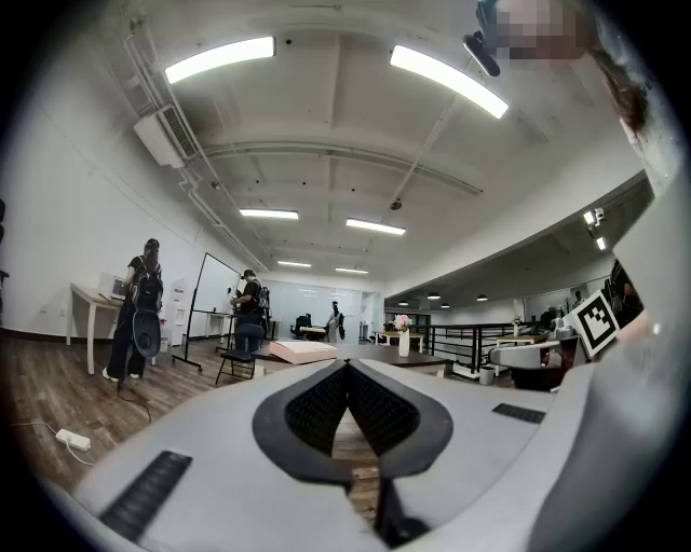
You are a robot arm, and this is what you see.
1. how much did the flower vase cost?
Can't tell from a photo.
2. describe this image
A fisheye view over a gripper's jaws shows a large white room with a wood-look floor, where people stand near tables and a whiteboard under bright ceiling lights.
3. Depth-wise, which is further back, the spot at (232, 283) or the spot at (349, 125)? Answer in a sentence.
The spot at (232, 283) is further.
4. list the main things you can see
A black and grey gripper, tables, a whiteboard, a vase of flowers, a black-and-white marker, a power strip, ceiling lights and several people.
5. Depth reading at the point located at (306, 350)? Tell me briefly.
Close to 2.6 feet.
